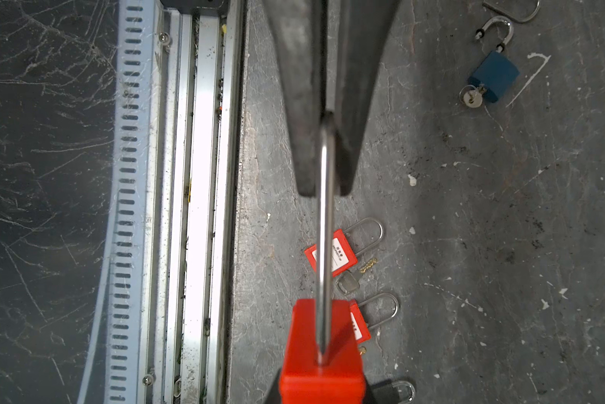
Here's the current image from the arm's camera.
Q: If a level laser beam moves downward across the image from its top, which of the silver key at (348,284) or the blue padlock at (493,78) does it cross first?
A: the blue padlock
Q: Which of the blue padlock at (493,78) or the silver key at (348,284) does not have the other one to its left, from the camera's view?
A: the silver key
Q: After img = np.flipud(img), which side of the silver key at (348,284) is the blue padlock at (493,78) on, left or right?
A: right
